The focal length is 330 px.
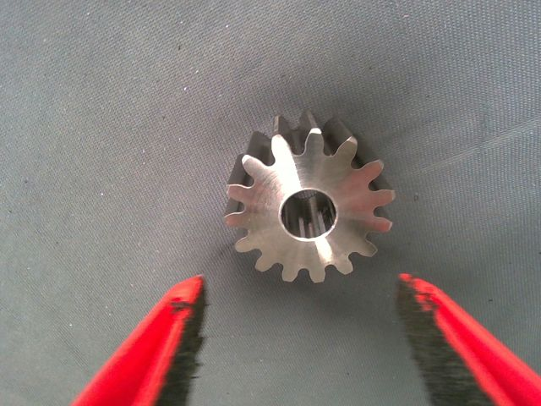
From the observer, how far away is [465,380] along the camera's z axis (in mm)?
67

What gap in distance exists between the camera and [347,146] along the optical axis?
90 millimetres

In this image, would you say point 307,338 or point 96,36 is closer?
point 96,36

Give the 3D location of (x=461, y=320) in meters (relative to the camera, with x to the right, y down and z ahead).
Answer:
(0.042, 0.028, 0.073)

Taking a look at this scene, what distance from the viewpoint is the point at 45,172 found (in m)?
0.12

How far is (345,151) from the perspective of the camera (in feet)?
0.30

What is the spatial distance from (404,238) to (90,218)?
0.421 feet

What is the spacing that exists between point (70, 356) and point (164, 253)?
0.278 feet

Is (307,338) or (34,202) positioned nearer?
(34,202)

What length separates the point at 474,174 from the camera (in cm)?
11.9

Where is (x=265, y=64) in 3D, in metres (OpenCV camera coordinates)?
(-0.003, -0.044, 0.107)

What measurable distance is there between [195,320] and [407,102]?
9.5 cm

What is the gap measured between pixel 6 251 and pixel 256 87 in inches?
5.08

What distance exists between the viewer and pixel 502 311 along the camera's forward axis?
145 millimetres

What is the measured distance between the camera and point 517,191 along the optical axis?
0.396ft

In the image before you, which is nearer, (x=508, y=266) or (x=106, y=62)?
(x=106, y=62)

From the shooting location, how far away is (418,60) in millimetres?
105

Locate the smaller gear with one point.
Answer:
(308, 212)
